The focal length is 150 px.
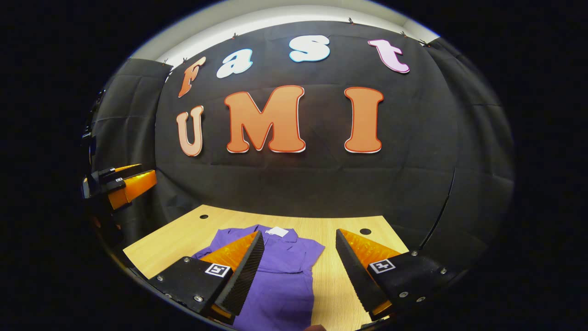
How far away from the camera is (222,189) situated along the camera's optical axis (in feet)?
2.362

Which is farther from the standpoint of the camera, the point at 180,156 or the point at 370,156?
the point at 180,156

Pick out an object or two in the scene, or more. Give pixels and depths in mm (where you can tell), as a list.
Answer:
- small white rectangular tag (277, 231): 570 mm
- black cloth wall (413, 184): 540 mm
- pale wooden table (331, 281)

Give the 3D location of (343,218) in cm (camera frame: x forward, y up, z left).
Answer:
(68.6, -28.2, -24.7)

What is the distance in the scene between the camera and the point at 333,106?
1.611 feet

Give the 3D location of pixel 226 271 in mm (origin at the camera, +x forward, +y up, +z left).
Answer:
(64, -73, 43)

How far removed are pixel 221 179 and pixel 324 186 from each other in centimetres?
51.3

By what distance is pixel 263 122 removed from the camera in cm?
54.4

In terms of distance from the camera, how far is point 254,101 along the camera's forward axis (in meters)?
0.521

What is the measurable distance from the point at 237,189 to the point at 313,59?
77.3 centimetres

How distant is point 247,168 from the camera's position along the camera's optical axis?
2.114ft

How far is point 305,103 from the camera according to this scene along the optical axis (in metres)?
0.500

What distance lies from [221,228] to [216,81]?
31.72 inches

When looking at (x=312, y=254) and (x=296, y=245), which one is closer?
(x=312, y=254)

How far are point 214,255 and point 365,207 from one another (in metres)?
0.702

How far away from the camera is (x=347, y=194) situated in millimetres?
627

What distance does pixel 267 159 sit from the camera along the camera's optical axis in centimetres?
60.9

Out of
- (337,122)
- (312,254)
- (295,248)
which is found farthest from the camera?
(337,122)
